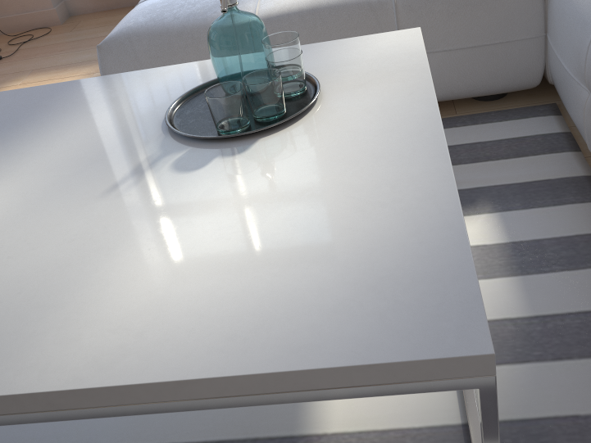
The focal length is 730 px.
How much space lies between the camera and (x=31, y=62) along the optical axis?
3.57 m

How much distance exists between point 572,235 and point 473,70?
699 mm

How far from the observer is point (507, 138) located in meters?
2.06

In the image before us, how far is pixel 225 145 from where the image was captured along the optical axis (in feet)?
4.50

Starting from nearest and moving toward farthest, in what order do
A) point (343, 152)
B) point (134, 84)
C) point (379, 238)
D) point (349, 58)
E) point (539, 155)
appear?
point (379, 238) → point (343, 152) → point (349, 58) → point (134, 84) → point (539, 155)

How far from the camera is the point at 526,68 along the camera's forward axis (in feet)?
7.00

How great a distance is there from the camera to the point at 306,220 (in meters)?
1.10

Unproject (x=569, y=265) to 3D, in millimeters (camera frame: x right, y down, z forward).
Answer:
(588, 95, 1563)

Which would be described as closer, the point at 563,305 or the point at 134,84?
the point at 563,305

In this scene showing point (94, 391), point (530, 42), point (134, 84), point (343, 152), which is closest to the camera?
point (94, 391)

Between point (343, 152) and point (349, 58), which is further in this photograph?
point (349, 58)

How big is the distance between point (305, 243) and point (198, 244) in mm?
169

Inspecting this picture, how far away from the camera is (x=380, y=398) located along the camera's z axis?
4.45 feet

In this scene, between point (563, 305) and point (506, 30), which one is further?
point (506, 30)

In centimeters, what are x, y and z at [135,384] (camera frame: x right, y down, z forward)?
(-19, 19, 88)

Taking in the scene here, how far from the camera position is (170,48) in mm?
2182

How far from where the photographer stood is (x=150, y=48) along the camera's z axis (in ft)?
7.19

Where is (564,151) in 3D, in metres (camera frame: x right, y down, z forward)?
(0.73, -0.19, 1.95)

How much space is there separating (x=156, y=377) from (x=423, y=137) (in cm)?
64

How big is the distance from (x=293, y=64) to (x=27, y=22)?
10.3 feet

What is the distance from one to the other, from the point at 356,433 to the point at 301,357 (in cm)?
50

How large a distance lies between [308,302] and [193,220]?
0.31 metres

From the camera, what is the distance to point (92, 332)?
3.20 feet
